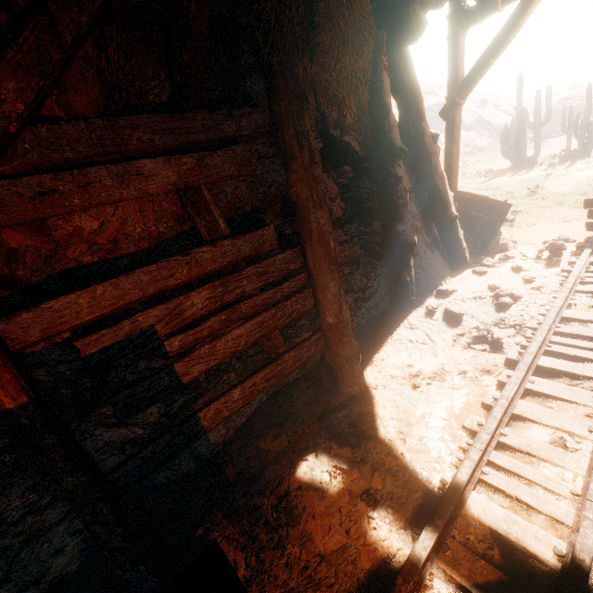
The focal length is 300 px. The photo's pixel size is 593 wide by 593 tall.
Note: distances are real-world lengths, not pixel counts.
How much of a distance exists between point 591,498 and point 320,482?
6.38 feet

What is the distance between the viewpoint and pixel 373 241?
470 centimetres

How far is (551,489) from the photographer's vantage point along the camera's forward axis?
222 cm

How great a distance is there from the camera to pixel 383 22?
334cm

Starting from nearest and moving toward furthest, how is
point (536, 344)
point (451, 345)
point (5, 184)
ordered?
point (5, 184) < point (536, 344) < point (451, 345)

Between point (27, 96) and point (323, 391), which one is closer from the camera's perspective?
point (27, 96)

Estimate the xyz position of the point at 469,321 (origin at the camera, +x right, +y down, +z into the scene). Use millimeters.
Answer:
(2627, 373, 4508)

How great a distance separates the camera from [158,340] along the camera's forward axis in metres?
2.83

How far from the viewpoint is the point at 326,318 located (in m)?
3.16

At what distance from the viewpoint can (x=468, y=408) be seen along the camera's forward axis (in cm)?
308

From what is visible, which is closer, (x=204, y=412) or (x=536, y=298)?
(x=204, y=412)

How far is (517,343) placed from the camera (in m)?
3.81

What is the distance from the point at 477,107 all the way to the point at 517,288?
5906cm

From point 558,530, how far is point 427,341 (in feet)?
8.28

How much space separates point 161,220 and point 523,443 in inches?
146

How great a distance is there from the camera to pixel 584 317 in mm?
3830

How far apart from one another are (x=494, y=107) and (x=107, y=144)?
211 ft

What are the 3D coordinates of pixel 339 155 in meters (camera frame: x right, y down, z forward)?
(0.55, -1.81, 3.80)

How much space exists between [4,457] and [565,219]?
12.5 meters

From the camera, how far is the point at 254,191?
319 centimetres

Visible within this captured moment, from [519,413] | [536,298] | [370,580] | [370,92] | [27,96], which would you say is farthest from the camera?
[536,298]

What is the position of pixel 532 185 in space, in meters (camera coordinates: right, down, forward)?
(10.89, -5.11, 13.70)
